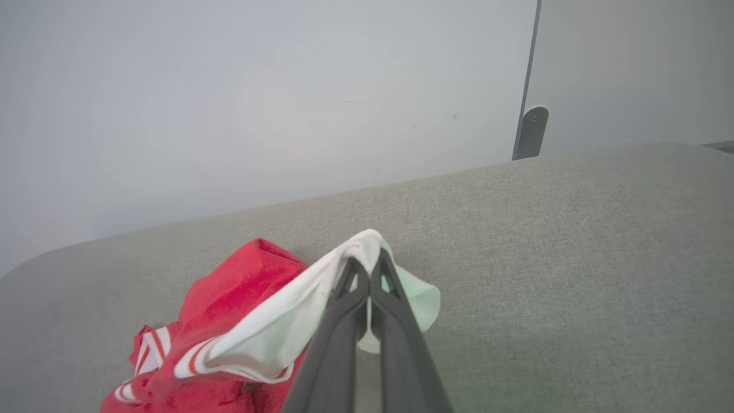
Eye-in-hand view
(1) Is the spot at pixel (x=362, y=78) at less than 20 centimetres from the camera? Format: JSON
Solution: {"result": false}
(2) How far does the camera sit from the spot at pixel (x=352, y=31), in cm? Roughly is fine. Format: JSON
Solution: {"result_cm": 36}
(3) what depth is the spot at pixel (x=666, y=90) at
In cm, please. Roughly is fine. Format: JSON
Solution: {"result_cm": 43}
(4) what depth is the spot at pixel (x=308, y=15) at
In cm, please. Roughly is fine. Format: JSON
Solution: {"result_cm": 35}
(5) Please report the distance between the lens and the spot at pixel (x=578, y=53). In cm, please. Roughly is fine. Format: JSON
Solution: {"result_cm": 39}
